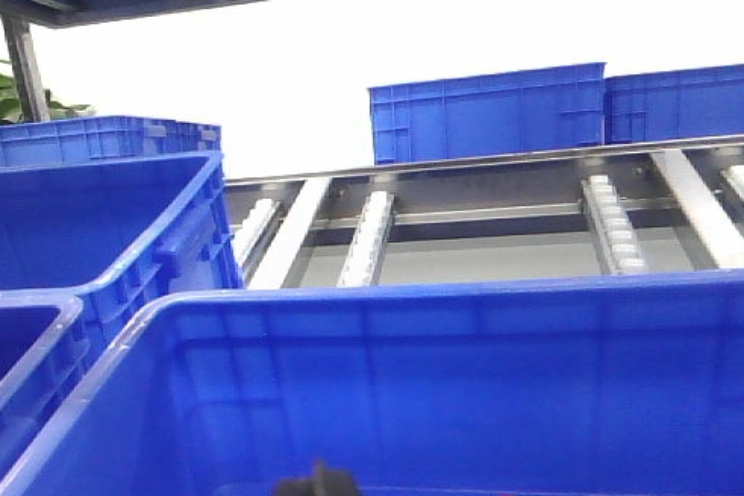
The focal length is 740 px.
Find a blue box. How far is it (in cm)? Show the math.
Location: (544, 108)
Endpoints: (373, 126), (602, 103)
Span in the image = √((602 - 373)² + (126 - 103)²) = 230 px
Real span ≈ 41.7 cm
Depth = focal length × real span / span in the image = 740 × 41.7 / 230 = 134.2 cm
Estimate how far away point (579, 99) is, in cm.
137.1
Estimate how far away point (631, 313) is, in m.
0.43
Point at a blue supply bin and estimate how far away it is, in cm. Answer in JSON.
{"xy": [582, 396], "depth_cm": 46.6}
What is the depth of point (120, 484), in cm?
42.7
